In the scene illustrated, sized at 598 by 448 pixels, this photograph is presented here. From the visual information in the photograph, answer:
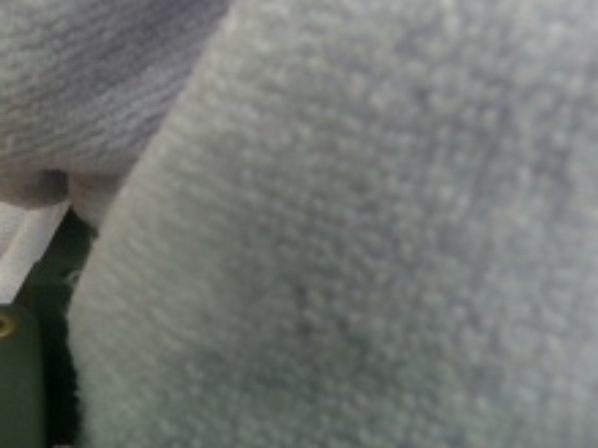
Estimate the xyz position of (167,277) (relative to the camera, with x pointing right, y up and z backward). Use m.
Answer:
(-0.014, -0.006, -0.063)

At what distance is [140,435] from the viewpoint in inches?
2.68

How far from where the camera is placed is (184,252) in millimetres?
62

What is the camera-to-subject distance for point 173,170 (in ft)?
0.199

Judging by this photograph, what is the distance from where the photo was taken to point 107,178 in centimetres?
7.9

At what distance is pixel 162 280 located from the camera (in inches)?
2.51

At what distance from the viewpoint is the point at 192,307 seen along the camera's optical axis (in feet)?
0.206

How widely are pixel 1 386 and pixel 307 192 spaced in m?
0.040

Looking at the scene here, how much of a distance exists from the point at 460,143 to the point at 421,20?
11 millimetres

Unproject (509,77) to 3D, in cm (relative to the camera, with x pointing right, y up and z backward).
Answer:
(1.7, 1.2, -5.1)

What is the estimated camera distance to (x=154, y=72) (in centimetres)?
6.9

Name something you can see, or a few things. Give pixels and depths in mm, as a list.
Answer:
- towel [378,176]: 54 mm

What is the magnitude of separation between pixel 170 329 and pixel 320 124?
1.10 inches

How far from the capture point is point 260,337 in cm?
6.1

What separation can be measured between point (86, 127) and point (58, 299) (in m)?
0.026
